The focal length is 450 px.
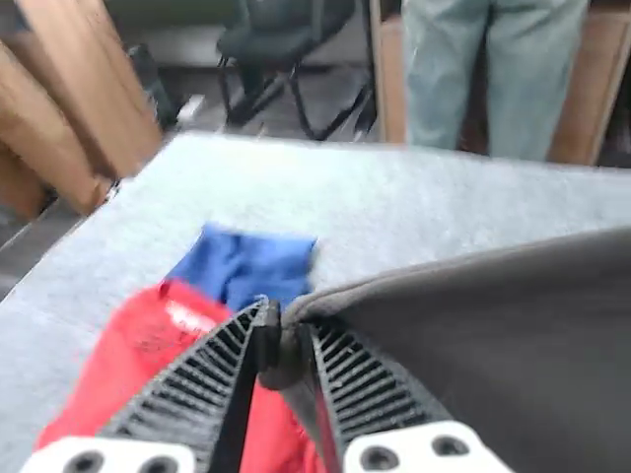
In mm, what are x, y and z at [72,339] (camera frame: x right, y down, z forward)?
(-200, 92, 387)

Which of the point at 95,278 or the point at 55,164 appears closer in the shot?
the point at 95,278

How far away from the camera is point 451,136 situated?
989mm

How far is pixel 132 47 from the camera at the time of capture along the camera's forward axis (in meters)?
2.153

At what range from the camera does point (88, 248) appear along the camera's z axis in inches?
18.57

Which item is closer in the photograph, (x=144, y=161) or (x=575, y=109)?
(x=575, y=109)

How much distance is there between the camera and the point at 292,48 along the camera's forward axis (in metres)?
1.601

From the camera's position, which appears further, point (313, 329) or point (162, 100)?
point (162, 100)

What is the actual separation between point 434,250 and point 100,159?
1775 mm

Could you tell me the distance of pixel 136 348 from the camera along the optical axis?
0.331m

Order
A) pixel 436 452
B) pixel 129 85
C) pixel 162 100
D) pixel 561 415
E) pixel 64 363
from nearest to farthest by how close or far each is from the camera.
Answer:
pixel 436 452 < pixel 561 415 < pixel 64 363 < pixel 129 85 < pixel 162 100

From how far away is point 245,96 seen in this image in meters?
2.083

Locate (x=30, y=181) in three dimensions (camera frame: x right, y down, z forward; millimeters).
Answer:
(-1089, -200, 1785)

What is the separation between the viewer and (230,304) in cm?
35.4

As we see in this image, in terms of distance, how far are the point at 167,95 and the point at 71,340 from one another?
6.587ft

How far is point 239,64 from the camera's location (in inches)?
68.04

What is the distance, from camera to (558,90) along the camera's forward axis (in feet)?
2.855

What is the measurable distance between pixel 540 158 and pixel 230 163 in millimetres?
737

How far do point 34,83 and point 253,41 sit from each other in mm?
788

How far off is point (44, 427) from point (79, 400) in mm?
45

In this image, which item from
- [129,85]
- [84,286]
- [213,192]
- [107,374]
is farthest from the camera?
[129,85]

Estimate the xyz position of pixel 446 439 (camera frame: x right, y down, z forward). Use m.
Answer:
(0.024, 0.035, 0.075)

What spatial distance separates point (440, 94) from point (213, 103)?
1601 mm
